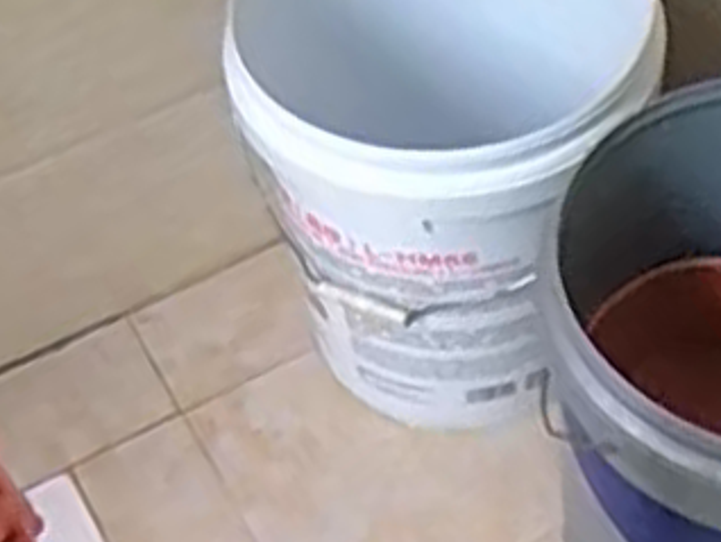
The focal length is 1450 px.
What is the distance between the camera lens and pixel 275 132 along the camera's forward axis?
3.372 ft

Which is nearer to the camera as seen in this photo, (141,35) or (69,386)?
(141,35)

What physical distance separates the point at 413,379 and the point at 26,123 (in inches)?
14.13

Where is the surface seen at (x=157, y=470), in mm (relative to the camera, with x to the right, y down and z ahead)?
(-168, 166, 1215)

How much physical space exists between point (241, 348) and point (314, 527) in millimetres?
183

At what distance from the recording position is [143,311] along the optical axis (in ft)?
4.33

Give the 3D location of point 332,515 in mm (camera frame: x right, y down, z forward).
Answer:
(-23, 198, 1173)

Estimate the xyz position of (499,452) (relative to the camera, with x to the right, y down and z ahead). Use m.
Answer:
(0.115, 0.150, 1.194)

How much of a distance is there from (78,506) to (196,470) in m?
0.10

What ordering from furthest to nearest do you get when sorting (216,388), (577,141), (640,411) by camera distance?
1. (216,388)
2. (577,141)
3. (640,411)

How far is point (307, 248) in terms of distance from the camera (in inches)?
42.57

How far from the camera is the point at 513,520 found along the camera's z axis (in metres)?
1.15

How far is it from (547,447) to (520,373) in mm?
81

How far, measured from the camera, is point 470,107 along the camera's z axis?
1.26 meters

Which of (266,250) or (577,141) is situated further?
(266,250)

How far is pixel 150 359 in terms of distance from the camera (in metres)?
1.28

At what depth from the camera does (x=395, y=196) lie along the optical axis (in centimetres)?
98.8

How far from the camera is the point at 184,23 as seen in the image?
3.686 ft

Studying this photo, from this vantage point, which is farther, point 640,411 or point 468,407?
point 468,407

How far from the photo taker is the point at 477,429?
47.73 inches

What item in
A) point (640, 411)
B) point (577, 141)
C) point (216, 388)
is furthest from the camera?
point (216, 388)

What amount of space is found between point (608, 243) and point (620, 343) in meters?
0.09

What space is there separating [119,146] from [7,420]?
0.26m
